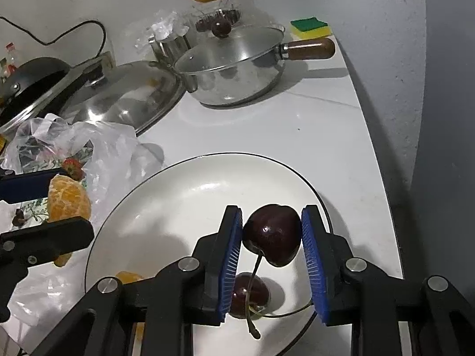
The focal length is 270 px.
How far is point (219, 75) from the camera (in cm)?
32.5
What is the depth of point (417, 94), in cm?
66.6
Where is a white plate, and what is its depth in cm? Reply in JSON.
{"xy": [157, 224], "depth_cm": 21.8}
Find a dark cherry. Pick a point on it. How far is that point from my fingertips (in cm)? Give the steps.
Where the fingertips would meet: at (273, 216), depth ≈ 12.9 cm
Dark cherry: at (273, 230), depth ≈ 10.7 cm
Forward = object depth - fingertip depth = 10.7 - 12.9 = -2.2 cm
Right of the fingertips ≈ 0.0 cm
Down from the fingertips ≈ 0.0 cm
Straight-line distance = √(forward² + right² + down²) = √((-2.2)² + 0.0² + 0.0²) = 2.2 cm
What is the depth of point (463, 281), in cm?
31.0
